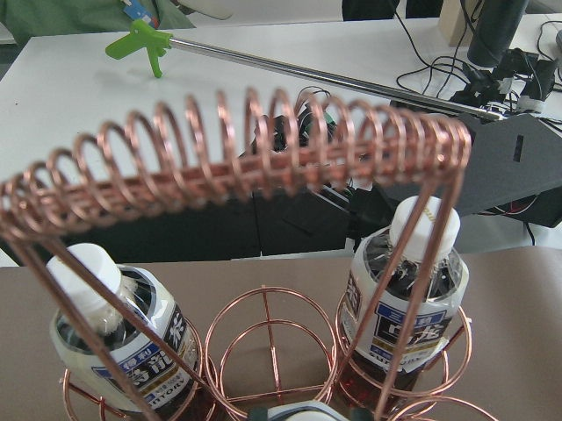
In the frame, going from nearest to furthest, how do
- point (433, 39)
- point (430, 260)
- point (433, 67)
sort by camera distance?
point (430, 260)
point (433, 67)
point (433, 39)

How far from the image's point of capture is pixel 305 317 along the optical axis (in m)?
0.397

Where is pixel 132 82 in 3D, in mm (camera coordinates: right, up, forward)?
(-301, 265, 824)

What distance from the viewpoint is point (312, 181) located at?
0.079 meters

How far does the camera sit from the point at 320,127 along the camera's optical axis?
0.262 ft

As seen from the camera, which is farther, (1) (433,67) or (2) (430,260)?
(1) (433,67)

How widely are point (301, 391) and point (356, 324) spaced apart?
13.7 cm

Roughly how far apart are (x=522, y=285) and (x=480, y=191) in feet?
0.350

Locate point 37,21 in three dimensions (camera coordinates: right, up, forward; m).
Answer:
(-0.592, 0.465, 0.984)

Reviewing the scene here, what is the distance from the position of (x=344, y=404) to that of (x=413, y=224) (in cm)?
27.2

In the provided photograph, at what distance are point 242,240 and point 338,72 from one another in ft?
1.588

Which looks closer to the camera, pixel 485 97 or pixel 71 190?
pixel 71 190

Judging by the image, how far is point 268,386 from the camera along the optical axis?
1.171ft

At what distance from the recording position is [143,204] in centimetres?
7.7

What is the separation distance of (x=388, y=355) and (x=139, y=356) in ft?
0.465

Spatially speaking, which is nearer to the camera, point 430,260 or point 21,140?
point 430,260

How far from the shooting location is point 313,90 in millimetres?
783

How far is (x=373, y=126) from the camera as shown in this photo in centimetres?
8.1

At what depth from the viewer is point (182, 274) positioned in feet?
1.415

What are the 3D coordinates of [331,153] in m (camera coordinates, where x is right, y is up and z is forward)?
(0.010, 0.012, 0.079)

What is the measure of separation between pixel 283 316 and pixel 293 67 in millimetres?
451

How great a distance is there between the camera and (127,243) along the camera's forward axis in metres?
0.471

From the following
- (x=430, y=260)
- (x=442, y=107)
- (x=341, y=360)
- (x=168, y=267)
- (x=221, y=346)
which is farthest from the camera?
(x=442, y=107)
